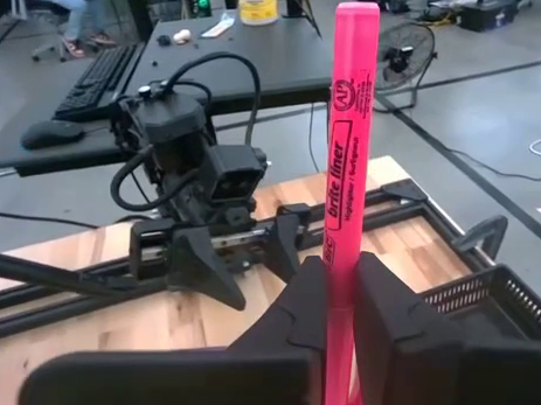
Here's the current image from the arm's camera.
The camera sees the held pink marker @ x=344, y=158 at a depth of 9 centimetres.
The camera sees pixel x=279, y=72 at a depth of 82 centimetres.
The camera sees pixel x=48, y=26 at a depth of 549 centimetres.
The camera sees pixel x=381, y=103 at a depth of 287 centimetres.
The camera sees pixel x=189, y=208 at a depth of 37 centimetres.
